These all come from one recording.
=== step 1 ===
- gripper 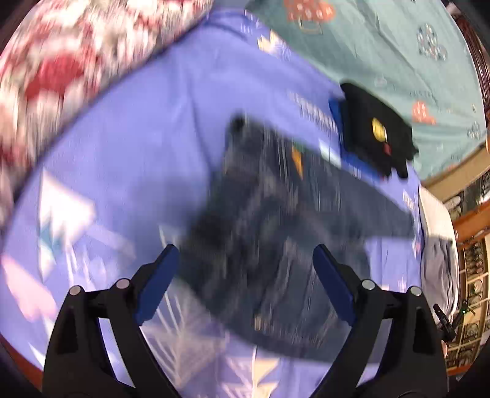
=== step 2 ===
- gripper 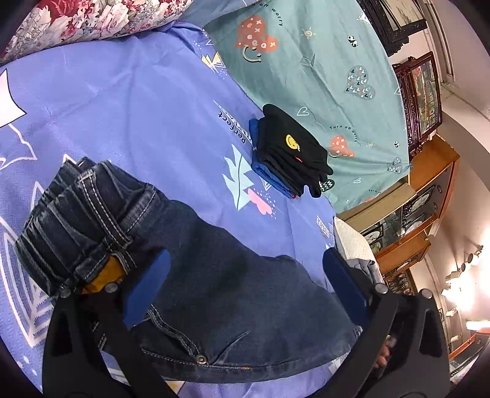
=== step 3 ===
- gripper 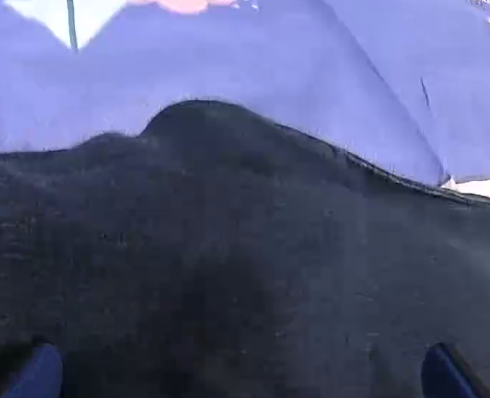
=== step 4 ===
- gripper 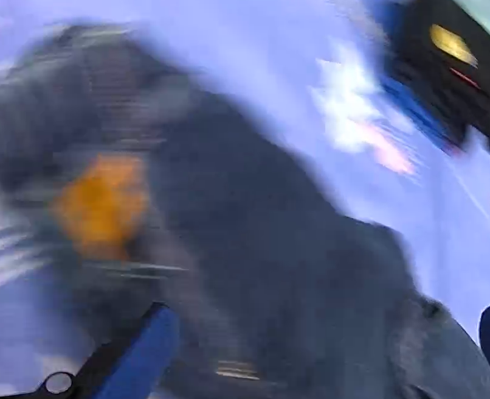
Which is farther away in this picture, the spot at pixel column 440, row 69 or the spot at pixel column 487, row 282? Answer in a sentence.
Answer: The spot at pixel column 487, row 282 is further away.
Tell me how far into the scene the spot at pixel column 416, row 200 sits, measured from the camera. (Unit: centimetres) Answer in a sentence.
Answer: It's roughly 42.2 cm from the lens.
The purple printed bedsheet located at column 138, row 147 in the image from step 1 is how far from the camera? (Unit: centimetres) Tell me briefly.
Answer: 19.4 cm from the camera.
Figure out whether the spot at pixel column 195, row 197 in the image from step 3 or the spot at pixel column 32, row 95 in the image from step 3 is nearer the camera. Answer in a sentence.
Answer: The spot at pixel column 195, row 197 in the image from step 3 is nearer the lens.
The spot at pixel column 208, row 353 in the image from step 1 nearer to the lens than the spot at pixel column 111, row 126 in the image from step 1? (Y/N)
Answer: Y
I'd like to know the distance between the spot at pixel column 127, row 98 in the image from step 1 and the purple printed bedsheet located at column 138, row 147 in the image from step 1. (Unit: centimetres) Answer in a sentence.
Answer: It comes to 8.6 cm.
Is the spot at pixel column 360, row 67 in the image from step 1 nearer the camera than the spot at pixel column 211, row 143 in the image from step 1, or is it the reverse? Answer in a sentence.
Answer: That's the spot at pixel column 211, row 143 in the image from step 1.
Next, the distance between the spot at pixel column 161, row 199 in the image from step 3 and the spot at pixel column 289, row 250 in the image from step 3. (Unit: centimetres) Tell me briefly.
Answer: Just about 4.5 cm.
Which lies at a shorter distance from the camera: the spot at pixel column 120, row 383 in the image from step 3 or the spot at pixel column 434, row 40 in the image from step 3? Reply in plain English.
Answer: The spot at pixel column 120, row 383 in the image from step 3, it seems.
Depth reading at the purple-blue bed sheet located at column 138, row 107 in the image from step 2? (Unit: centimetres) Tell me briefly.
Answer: Somewhere near 22.5 cm.
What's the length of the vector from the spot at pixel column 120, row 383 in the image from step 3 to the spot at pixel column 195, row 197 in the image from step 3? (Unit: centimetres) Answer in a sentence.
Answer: I'd say 6.4 cm.
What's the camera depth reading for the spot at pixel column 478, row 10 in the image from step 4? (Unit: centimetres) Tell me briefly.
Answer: Close to 56.9 cm.
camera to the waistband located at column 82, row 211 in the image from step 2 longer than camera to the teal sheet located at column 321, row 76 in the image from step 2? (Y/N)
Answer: N
